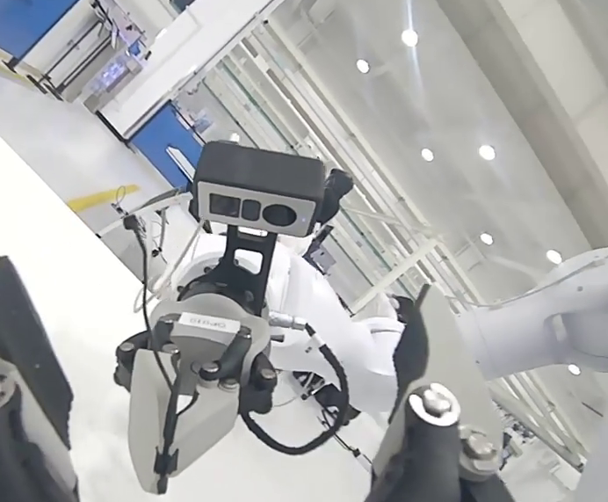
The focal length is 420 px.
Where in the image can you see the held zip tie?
(171, 422)

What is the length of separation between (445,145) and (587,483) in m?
4.824

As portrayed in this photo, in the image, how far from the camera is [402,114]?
489.6cm

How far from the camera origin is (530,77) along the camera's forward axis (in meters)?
3.754

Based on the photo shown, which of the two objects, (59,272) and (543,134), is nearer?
(59,272)

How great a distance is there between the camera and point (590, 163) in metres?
3.767

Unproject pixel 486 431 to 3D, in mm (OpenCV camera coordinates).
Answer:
(35, 35, 88)

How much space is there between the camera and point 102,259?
0.639m

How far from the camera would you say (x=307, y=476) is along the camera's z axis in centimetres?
256.5

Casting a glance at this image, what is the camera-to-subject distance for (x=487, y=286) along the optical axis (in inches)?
223.71

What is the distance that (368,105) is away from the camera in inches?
199.63

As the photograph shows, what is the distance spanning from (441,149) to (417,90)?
2.313 ft

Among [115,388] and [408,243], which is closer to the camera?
[115,388]

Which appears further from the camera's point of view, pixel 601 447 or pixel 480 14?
pixel 480 14

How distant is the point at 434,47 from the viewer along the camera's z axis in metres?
4.125

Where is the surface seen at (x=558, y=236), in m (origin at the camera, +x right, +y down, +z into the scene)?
(2.595, -0.137, 4.856)

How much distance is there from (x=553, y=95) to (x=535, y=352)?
3600mm

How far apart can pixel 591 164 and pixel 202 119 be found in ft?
12.092
